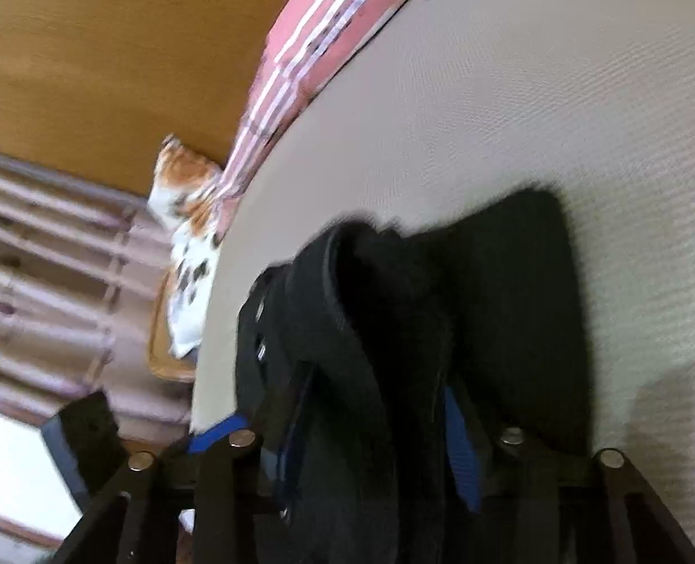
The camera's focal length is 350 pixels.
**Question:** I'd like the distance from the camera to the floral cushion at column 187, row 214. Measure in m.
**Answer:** 0.975 m

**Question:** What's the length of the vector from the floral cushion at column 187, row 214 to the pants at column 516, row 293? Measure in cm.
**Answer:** 105.0 cm

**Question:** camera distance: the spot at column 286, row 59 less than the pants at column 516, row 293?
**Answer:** no

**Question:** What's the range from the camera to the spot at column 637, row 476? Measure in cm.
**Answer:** 4.9 cm

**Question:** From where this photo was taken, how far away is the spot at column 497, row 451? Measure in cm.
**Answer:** 7.0 cm

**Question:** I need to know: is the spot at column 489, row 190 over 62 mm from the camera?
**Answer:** yes

